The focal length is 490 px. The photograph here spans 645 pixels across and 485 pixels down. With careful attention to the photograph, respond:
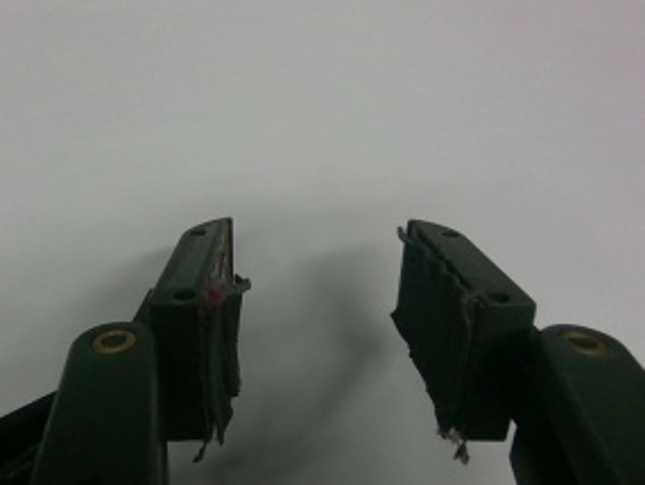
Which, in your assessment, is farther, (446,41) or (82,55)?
(446,41)

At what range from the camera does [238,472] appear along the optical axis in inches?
5.08

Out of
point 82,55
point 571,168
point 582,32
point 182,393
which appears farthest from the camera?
point 582,32

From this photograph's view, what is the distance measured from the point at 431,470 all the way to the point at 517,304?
0.273 feet

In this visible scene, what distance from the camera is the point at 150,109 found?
16.6 cm

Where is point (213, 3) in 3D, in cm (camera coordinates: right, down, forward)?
(-4.4, -9.6, 19.3)

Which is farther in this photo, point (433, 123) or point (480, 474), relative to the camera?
point (433, 123)

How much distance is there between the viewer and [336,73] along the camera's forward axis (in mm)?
191

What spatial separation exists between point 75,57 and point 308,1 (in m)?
0.096

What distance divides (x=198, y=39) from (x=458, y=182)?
11.1 centimetres

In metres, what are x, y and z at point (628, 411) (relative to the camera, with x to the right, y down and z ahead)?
(0.037, 0.020, 0.063)

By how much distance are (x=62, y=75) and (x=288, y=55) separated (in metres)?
0.083

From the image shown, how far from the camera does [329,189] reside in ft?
0.556

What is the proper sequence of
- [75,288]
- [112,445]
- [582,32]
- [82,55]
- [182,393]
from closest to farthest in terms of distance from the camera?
[112,445] → [182,393] → [75,288] → [82,55] → [582,32]

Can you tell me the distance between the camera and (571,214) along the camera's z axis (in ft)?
0.609

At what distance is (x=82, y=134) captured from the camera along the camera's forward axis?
15.7 centimetres

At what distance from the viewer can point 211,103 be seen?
0.173 metres

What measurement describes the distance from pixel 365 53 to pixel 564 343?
154 mm

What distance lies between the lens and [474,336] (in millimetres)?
79

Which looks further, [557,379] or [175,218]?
[175,218]

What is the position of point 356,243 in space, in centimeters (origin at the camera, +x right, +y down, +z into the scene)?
(1.1, 0.0, 16.4)

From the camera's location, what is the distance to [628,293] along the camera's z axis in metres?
0.176

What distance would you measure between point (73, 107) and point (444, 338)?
0.142 meters
